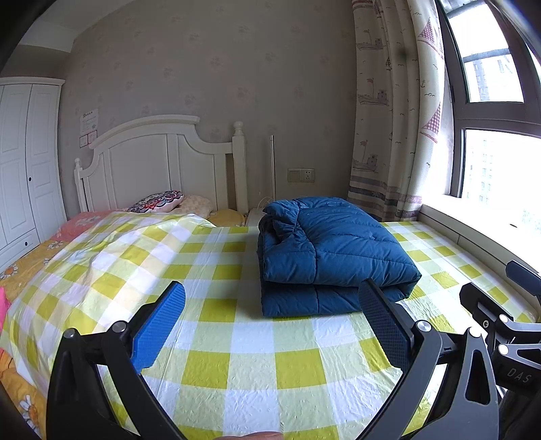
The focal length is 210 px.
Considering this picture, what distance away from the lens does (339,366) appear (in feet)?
0.665

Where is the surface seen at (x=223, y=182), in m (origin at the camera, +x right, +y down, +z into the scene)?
(-0.308, -0.272, 1.260)

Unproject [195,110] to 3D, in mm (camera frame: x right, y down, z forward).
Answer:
(-494, -735, 1121)

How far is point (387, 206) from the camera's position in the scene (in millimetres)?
875

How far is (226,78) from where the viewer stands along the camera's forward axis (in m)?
1.065

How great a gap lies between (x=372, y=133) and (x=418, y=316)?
3.184 ft

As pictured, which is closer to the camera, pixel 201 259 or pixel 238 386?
pixel 238 386

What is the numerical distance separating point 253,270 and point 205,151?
1.019 m

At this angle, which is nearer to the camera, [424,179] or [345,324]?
[345,324]

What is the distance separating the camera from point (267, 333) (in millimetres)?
264

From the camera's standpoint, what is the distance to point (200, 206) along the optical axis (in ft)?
3.742

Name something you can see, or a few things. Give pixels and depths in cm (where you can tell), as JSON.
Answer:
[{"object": "jacket", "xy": [328, 254]}, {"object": "sheet", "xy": [236, 359], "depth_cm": 22.0}, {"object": "headboard", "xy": [152, 165], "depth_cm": 118.5}, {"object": "patterned pillow", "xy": [157, 201], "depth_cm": 98.8}]

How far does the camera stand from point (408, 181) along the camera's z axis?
64.3 cm

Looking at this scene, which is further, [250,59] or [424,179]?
[250,59]

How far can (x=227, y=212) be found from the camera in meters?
1.242

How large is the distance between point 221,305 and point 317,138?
1.189 metres

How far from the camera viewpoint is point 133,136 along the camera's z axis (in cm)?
110.6

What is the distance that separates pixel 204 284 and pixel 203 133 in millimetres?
1107
